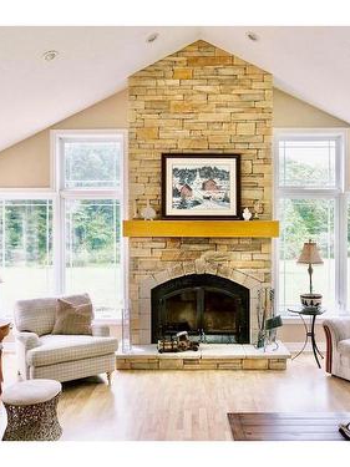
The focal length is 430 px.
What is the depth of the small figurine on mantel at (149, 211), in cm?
497.3
